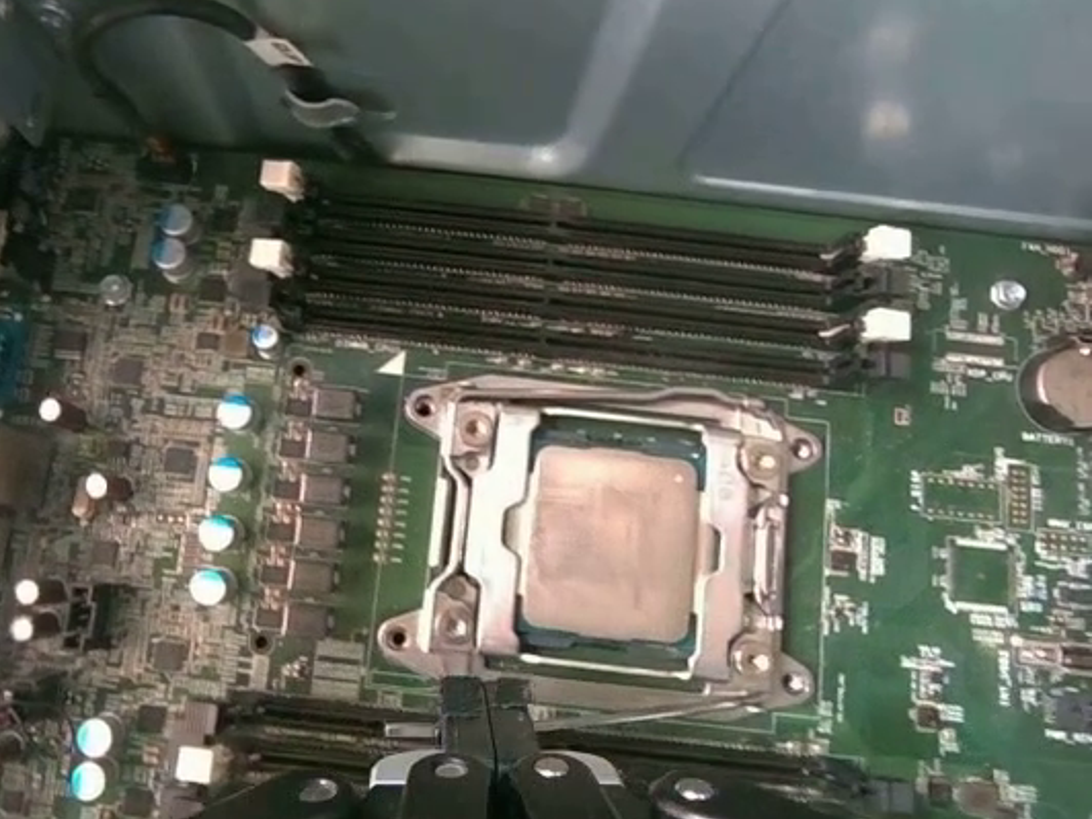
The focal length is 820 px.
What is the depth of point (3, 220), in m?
0.184
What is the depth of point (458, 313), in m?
0.206
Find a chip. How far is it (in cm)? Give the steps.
Location: (604, 549)
Opposite edges: (604, 639), (616, 450)
Apparent size = √((616 - 604)² + (639 - 450)²) = 189 px
Actual size ≈ 4.3 cm
Distance = focal length × actual size / apparent size = 820 × 4.3 / 189 = 18.7 cm
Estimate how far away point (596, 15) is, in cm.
15.4
